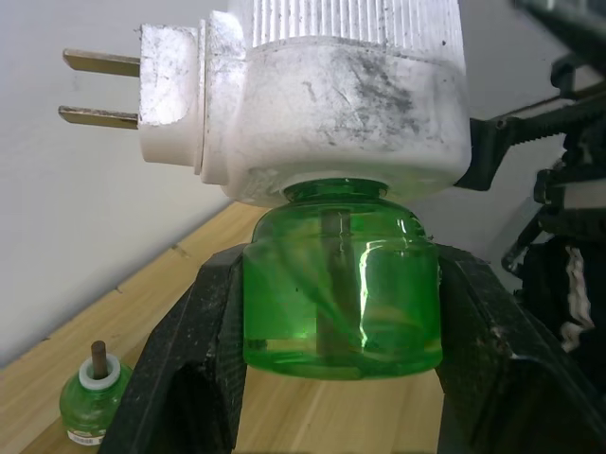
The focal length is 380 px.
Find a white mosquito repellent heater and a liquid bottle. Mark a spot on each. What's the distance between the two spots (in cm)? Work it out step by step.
White mosquito repellent heater: at (332, 104), depth ≈ 6.5 cm
Liquid bottle: at (342, 283), depth ≈ 6.9 cm
Difference in the image plane ≈ 3.2 cm
Depth difference = 6.9 - 6.5 = 0.4 cm
Distance = √(difference in the image plane² + depth difference²) = √(3.2² + 0.4²) = 3.2 cm
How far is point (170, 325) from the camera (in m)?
0.067
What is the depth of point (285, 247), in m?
0.072
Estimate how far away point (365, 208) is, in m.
0.073
